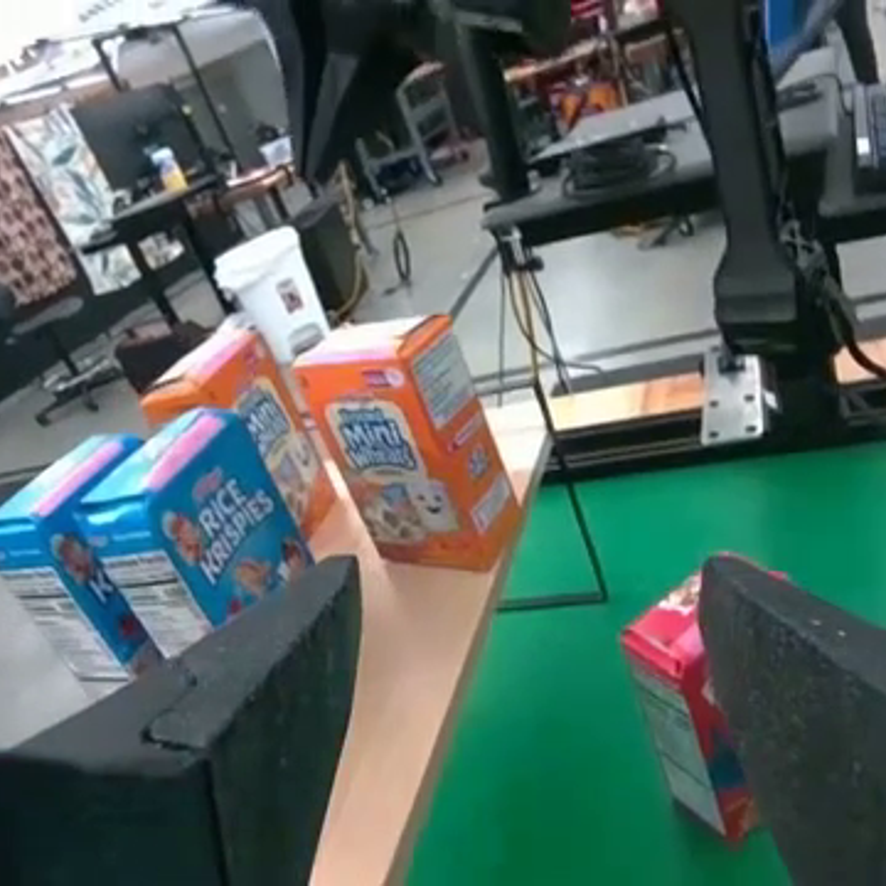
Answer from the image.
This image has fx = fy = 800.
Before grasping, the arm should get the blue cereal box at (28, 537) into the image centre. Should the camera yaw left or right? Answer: left
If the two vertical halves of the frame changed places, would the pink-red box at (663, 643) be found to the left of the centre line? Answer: yes
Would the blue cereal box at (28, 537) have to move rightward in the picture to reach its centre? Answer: yes
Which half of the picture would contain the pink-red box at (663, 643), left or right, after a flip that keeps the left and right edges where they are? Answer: right
